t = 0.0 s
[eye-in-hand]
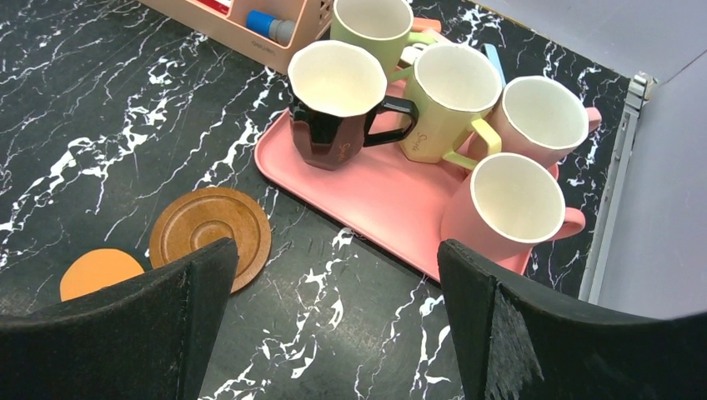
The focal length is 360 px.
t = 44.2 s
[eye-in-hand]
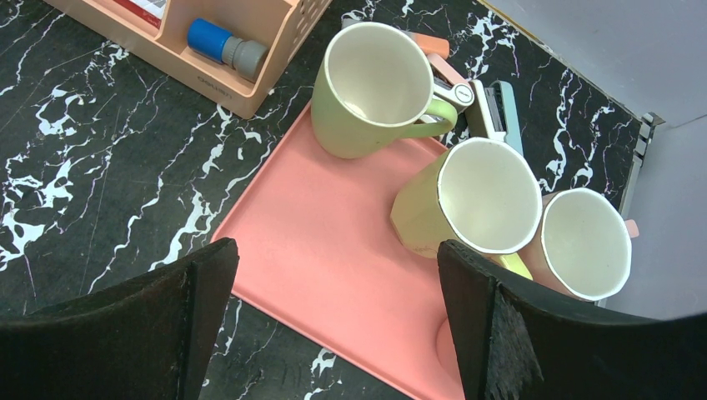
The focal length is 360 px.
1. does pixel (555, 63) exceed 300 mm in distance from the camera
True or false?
true
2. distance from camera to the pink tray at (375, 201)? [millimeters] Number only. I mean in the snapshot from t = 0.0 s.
386
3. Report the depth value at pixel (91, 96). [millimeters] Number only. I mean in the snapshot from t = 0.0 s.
393
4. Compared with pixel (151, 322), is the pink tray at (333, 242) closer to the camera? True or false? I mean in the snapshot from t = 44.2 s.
false
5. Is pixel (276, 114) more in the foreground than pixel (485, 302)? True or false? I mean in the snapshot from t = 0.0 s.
false
